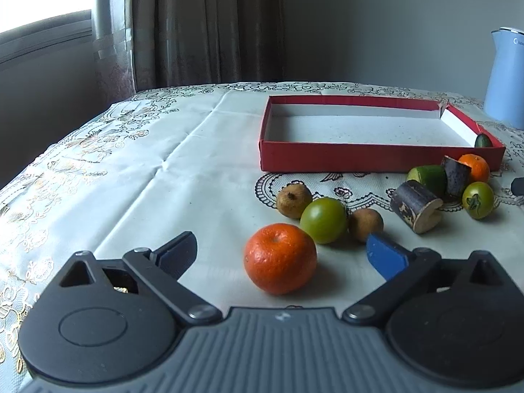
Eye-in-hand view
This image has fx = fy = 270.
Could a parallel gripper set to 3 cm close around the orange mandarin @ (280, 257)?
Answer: Nope.
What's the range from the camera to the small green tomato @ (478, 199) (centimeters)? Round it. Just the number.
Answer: 19
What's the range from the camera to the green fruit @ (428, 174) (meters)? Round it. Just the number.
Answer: 0.22
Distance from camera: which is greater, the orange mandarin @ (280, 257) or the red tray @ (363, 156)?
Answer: red tray
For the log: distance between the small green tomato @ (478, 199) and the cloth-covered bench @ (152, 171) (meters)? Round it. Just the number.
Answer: 0.34
